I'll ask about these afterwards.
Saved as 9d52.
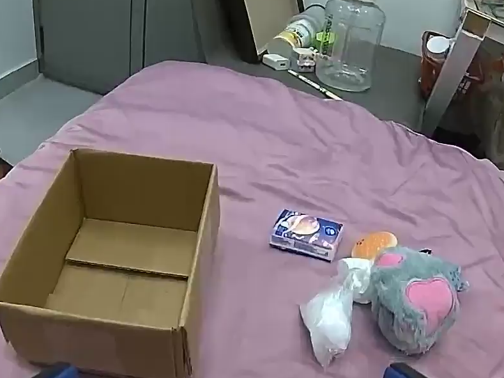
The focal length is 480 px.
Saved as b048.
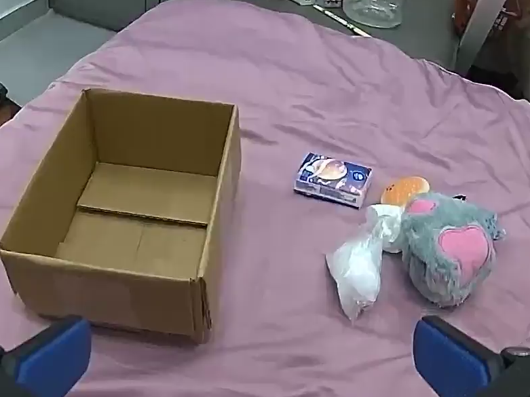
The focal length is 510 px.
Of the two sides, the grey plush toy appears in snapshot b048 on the right.
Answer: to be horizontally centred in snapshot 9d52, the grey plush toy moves left.
